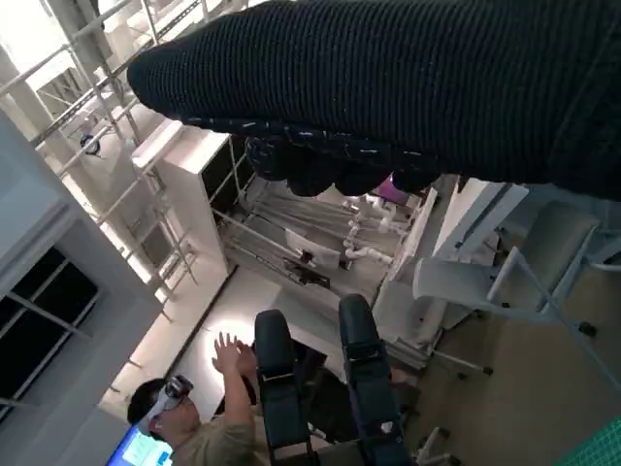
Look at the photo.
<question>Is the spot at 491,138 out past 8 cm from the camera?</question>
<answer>no</answer>
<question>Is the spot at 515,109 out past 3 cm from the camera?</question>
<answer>yes</answer>
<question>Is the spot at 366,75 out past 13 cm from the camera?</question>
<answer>no</answer>
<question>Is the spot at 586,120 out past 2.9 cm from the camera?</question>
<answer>yes</answer>
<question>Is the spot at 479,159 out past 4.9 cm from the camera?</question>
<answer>yes</answer>
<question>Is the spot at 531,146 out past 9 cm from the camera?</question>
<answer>no</answer>
